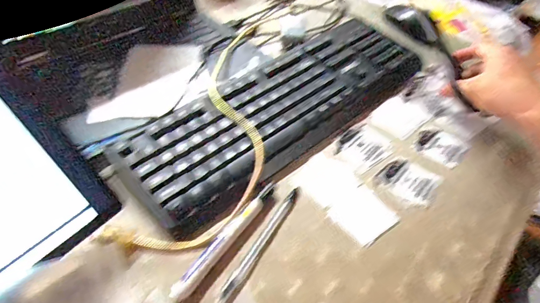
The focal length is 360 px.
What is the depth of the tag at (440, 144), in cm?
43.9
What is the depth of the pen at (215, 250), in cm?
33.9
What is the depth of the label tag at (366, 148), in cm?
43.2
